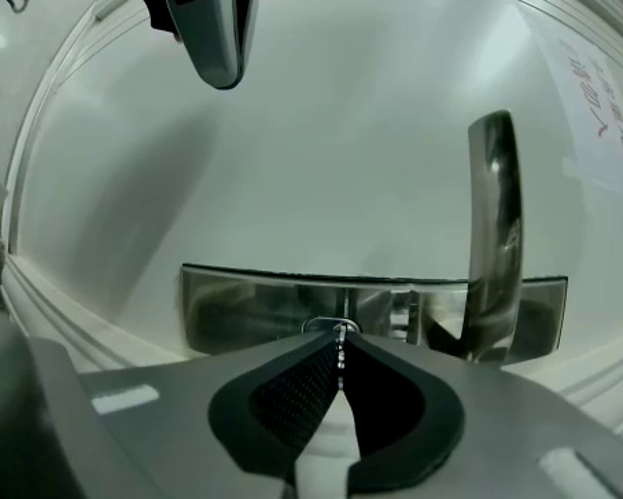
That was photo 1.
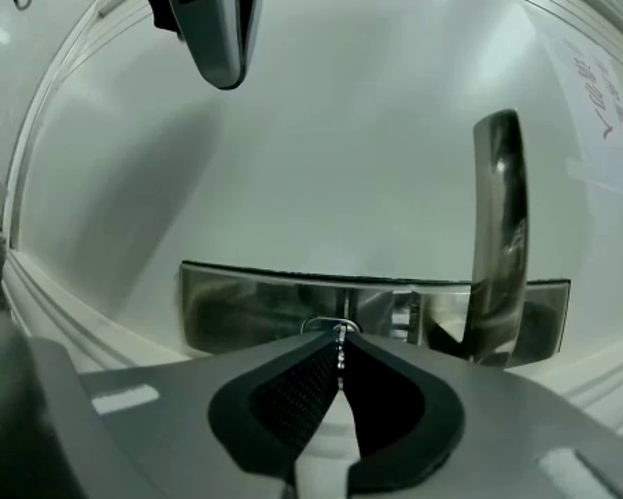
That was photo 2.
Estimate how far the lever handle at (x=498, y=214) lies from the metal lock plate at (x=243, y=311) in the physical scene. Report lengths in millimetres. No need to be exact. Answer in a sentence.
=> The segment joining the metal lock plate at (x=243, y=311) and the lever handle at (x=498, y=214) has a length of 163 millimeters.
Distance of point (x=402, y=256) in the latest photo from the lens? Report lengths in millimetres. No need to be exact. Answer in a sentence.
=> Along the camera's viewing axis, point (x=402, y=256) in the latest photo is 133 millimeters out.
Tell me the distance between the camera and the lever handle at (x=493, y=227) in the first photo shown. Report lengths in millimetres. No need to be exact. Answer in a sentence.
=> The lever handle at (x=493, y=227) in the first photo shown lies at roughly 65 millimeters from the camera.
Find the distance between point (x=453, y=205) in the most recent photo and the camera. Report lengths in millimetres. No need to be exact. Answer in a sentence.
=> From the lens, point (x=453, y=205) in the most recent photo is about 124 millimeters away.
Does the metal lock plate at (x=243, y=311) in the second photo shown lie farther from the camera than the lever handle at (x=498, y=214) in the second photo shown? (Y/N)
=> Y
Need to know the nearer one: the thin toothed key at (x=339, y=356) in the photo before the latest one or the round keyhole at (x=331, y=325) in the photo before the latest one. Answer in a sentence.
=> For the thin toothed key at (x=339, y=356) in the photo before the latest one versus the round keyhole at (x=331, y=325) in the photo before the latest one, closer to the camera is the thin toothed key.
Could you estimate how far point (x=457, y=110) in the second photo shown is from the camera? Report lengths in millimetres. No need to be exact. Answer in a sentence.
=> From the lens, point (x=457, y=110) in the second photo shown is about 119 millimeters away.
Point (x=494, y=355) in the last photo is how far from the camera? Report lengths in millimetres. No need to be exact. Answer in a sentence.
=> Relative to the camera, point (x=494, y=355) in the last photo sits at a depth of 72 millimeters.
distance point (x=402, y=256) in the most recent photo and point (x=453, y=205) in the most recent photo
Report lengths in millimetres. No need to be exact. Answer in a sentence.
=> A string stretched from point (x=402, y=256) in the most recent photo to point (x=453, y=205) in the most recent photo would measure 54 millimeters.
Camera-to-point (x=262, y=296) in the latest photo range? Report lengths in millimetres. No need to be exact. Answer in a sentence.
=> Point (x=262, y=296) in the latest photo appears at a camera distance of 146 millimeters.
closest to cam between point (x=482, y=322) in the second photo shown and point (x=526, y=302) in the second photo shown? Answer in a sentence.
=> For point (x=482, y=322) in the second photo shown versus point (x=526, y=302) in the second photo shown, closer to the camera is point (x=482, y=322) in the second photo shown.
